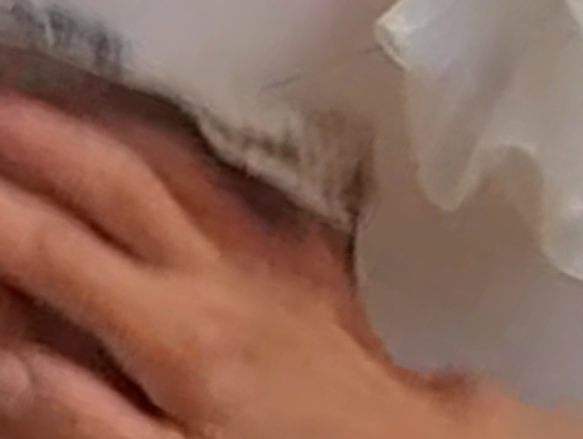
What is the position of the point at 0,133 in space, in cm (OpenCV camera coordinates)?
(-7.5, -2.2, 37.5)

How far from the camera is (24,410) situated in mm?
378

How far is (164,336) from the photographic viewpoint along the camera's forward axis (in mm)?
375

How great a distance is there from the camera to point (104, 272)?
377 mm

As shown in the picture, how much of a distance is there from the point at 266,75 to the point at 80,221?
8.3 centimetres

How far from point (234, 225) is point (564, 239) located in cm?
9.4

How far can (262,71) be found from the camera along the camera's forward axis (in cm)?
43.0

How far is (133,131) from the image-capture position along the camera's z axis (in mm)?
381

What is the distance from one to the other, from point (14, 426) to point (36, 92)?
8.7cm

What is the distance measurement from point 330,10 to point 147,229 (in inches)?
3.69

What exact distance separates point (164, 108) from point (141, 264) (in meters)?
0.042

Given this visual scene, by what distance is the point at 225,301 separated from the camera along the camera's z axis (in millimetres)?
382

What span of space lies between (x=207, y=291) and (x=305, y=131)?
2.11 inches

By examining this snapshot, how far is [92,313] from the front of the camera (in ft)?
1.232

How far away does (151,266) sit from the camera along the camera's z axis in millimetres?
382

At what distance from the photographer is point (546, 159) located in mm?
396

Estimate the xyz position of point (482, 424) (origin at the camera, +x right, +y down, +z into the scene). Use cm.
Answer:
(5.5, 5.9, 41.0)

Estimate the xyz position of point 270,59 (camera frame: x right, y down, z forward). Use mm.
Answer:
(-6, -48, 429)
